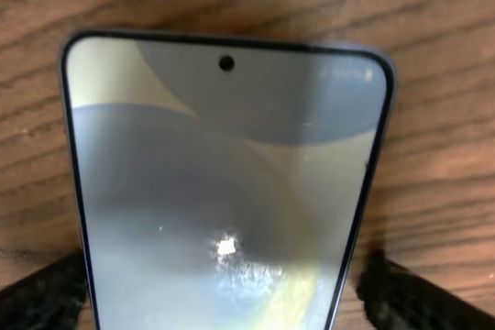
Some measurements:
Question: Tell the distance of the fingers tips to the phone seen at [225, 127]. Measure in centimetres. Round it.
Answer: 5 centimetres

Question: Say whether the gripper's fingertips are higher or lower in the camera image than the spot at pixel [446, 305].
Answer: higher

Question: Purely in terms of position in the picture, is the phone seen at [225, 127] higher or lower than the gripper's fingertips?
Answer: higher

